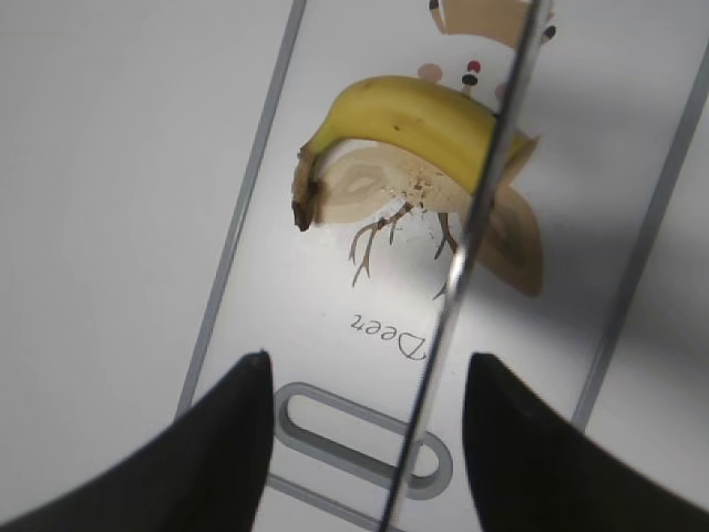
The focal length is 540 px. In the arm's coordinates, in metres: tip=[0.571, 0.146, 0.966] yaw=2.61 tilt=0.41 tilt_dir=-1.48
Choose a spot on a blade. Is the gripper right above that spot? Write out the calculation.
Blade: pixel (461, 277)
Spot straight below the gripper: (445, 298)
Offset right in the image ≈ 0.010 m
Offset up in the image ≈ 0.011 m
Image right, in the arm's axes = (cos(yaw), sin(yaw)) = (cos(2.61), sin(2.61)) = (-0.862, 0.507)
Image up, in the arm's axes = (-sin(yaw), cos(yaw)) = (-0.507, -0.862)
Move = offset right * image right + offset up * image up = 0.010 * (-0.862, 0.507) + 0.011 * (-0.507, -0.862) = (-0.014, -0.004) m
Target = tip + move = (0.571, 0.146) + (-0.014, -0.004) = (0.557, 0.142) m
Distance to move = sqrt((-0.014)^2 + (-0.004)^2) = 0.015 m
Lined up (within 0.02 m)? 0.015 < 0.02, so yes
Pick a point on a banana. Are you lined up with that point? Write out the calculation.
Banana: pixel (417, 115)
Spot straight below the gripper: (445, 298)
Offset right in the image ≈ -0.012 m
Offset up in the image ≈ 0.094 m
Image right, in the arm's axes = (cos(yaw), sin(yaw)) = (cos(2.61), sin(2.61)) = (-0.862, 0.507)
Image up, in the arm's axes = (-sin(yaw), cos(yaw)) = (-0.507, -0.862)
Move = offset right * image right + offset up * image up = -0.012 * (-0.862, 0.507) + 0.094 * (-0.507, -0.862) = (-0.037, -0.087) m
Target = tip + move = (0.571, 0.146) + (-0.037, -0.087) = (0.534, 0.059) m
Distance to move = sqrt((-0.037)^2 + (-0.087)^2) = 0.095 m
Lined up (within 0.02 m)? 0.095 >= 0.02, so no
